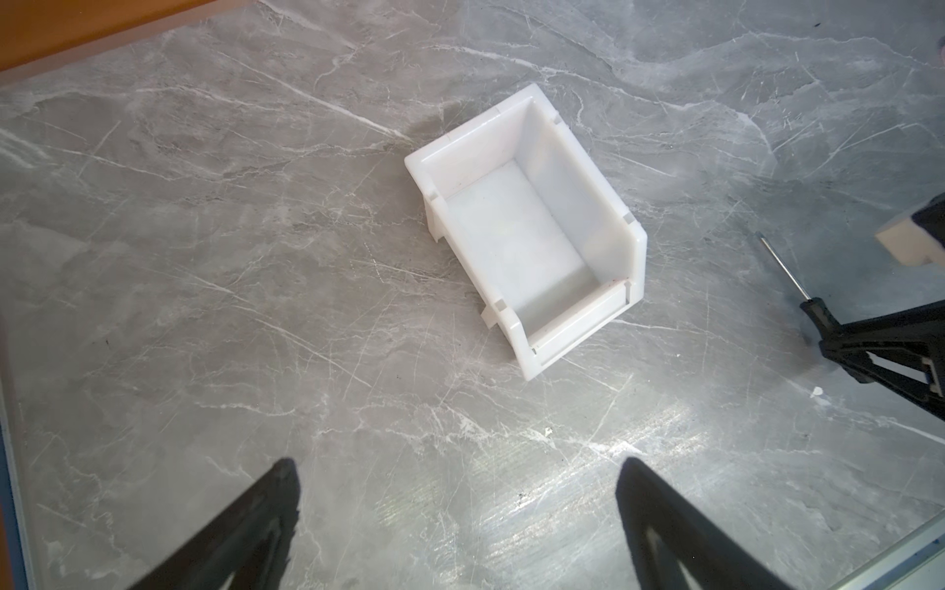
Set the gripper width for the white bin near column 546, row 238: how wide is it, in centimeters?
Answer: 12.2 cm.
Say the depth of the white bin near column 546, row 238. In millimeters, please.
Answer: 317 mm.
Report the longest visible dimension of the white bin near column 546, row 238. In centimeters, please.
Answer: 18.5 cm.
